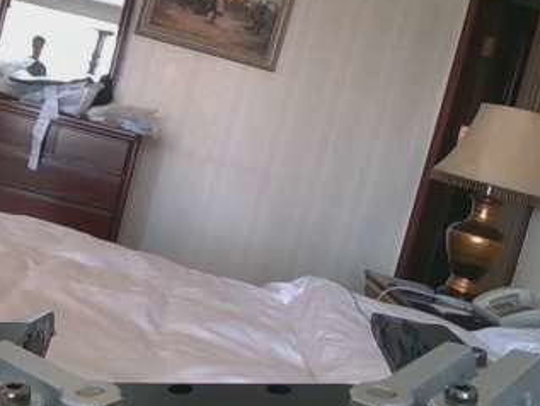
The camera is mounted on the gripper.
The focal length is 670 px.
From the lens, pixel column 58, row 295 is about 1.21 metres away.
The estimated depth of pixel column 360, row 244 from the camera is 3.96 metres.
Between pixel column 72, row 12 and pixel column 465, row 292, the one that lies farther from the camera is pixel column 72, row 12.
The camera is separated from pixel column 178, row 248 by 3.82 metres.
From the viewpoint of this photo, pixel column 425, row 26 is 3.86 metres away.
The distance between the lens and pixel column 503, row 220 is 2.69 metres.
